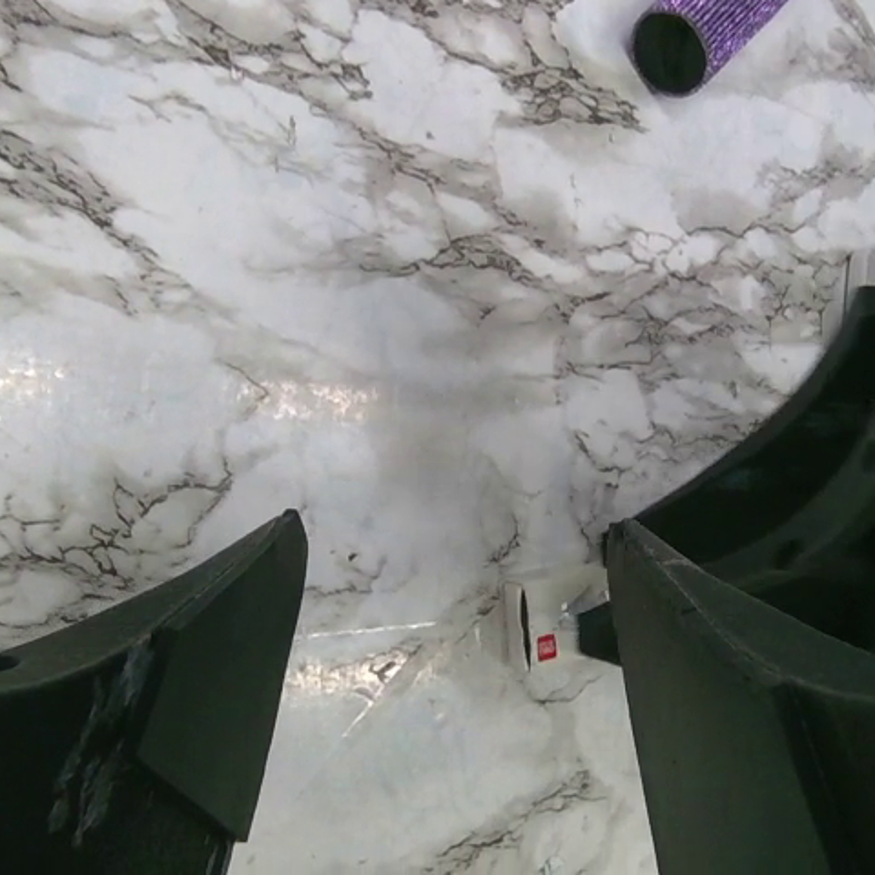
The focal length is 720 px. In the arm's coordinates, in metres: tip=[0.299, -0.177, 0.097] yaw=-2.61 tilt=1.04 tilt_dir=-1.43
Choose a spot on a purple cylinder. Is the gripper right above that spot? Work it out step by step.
Purple cylinder: pixel (684, 41)
Going straight down, the gripper lands at: (316, 520)
Gap right in the picture ≈ 0.133 m
Gap up in the picture ≈ 0.181 m
Picture right, in the arm's axes = (cos(yaw), sin(yaw)) = (cos(-2.61), sin(-2.61)) = (-0.862, -0.507)
Picture up, in the arm's axes = (-sin(yaw), cos(yaw)) = (0.507, -0.862)
Move = gap right · picture right + gap up · picture up = 0.133 · (-0.862, -0.507) + 0.181 · (0.507, -0.862) = (-0.023, -0.223) m
Target = tip + move = (0.299, -0.177) + (-0.023, -0.223) = (0.276, -0.400) m
Distance to move = √((-0.023)² + (-0.223)²) = 0.224 m
Lined up (within 0.02 m)? 0.224 ≥ 0.02, so no
